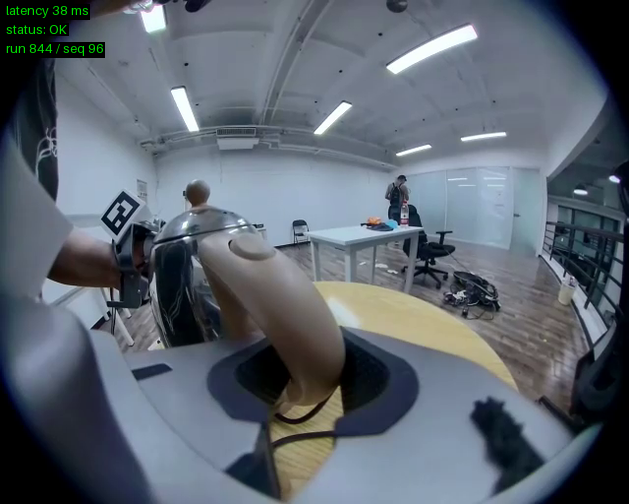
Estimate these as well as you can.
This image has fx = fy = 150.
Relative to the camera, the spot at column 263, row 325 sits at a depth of 0.07 meters.
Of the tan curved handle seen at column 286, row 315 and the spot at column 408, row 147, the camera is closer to the tan curved handle seen at column 286, row 315.
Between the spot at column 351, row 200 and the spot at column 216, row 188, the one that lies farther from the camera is the spot at column 351, row 200.
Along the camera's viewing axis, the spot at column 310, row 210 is 4.45 meters out.
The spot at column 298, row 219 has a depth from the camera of 4.36 meters.
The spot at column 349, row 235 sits 0.94 meters from the camera.
